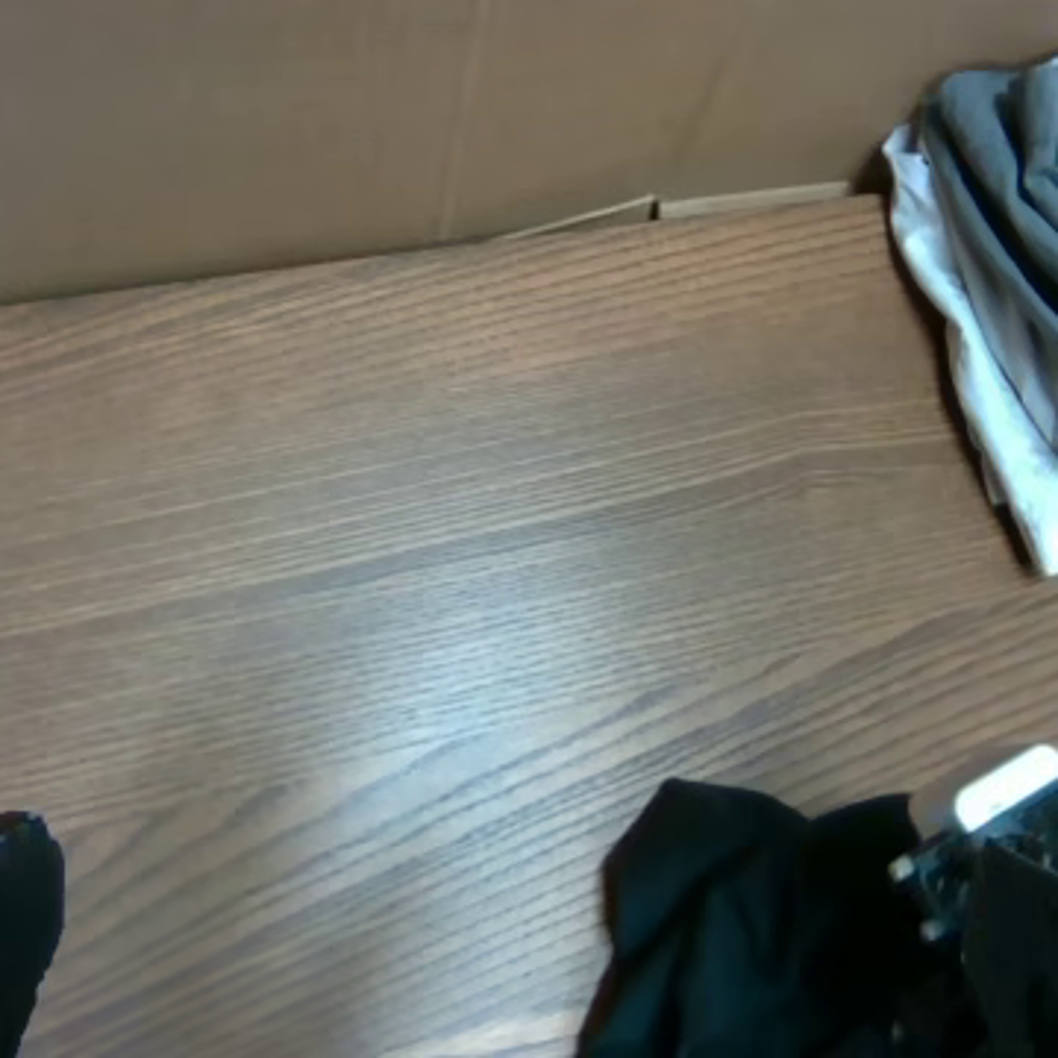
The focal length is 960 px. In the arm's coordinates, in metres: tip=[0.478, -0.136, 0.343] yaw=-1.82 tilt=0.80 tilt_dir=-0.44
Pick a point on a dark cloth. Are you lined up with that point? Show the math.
Dark cloth: at (762, 921)
Going straight down, the gripper lands at: (365, 857)
Gap right in the picture ≈ 0.169 m
Gap up in the picture ≈ -0.025 m
Picture right, in the arm's axes = (cos(yaw), sin(yaw)) = (cos(-1.82), sin(-1.82)) = (-0.247, -0.969)
Picture up, in the arm's axes = (-sin(yaw), cos(yaw)) = (0.969, -0.247)
Move = gap right × picture right + gap up × picture up = 0.169 × (-0.247, -0.969) + (-0.025) × (0.969, -0.247) = (-0.066, -0.158) m
Goal = tip + move = (0.478, -0.136) + (-0.066, -0.158) = (0.412, -0.294) m
Length of the move = √((-0.066)² + (-0.158)²) = 0.171 m
Lined up (within 0.02 m)? 0.171 ≥ 0.02, so no
